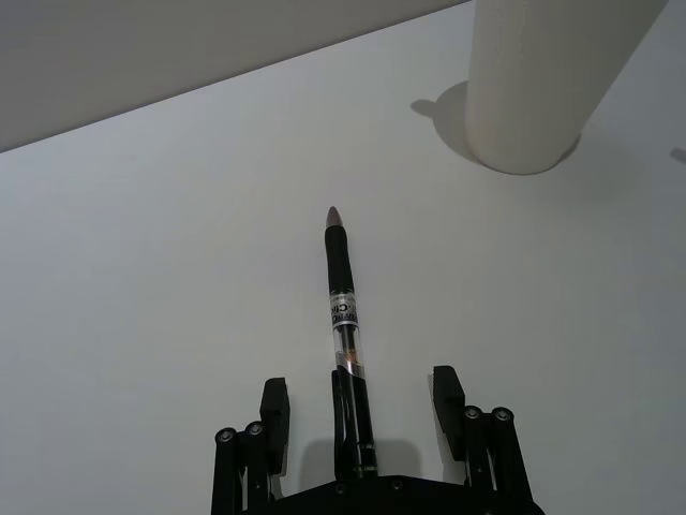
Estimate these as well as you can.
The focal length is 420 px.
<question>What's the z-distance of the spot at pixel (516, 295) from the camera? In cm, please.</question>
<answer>20.7 centimetres or so.</answer>
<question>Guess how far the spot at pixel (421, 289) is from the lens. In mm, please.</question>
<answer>I'd estimate 207 millimetres.</answer>
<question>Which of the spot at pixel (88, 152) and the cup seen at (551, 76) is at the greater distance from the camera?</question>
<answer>The spot at pixel (88, 152) is the farther one.</answer>
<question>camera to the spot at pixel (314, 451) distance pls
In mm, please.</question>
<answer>Its depth is about 171 millimetres.</answer>
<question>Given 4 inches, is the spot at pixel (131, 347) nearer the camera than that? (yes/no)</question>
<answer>no</answer>
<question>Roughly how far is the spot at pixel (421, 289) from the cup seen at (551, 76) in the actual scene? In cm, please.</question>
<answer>It comes to 11.1 centimetres.</answer>
